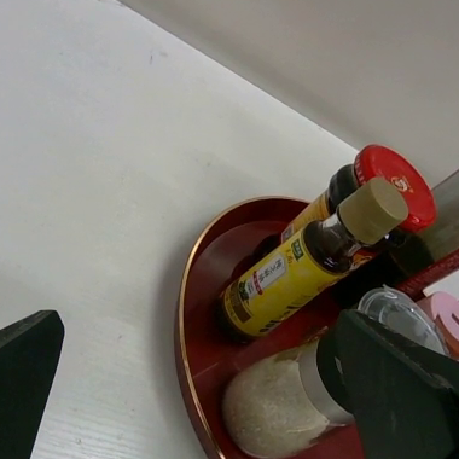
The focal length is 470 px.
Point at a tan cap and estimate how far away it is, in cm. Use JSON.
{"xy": [375, 208], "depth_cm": 24.0}
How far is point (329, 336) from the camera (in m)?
0.25
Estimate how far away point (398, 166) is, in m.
0.31
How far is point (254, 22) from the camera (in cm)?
53.5
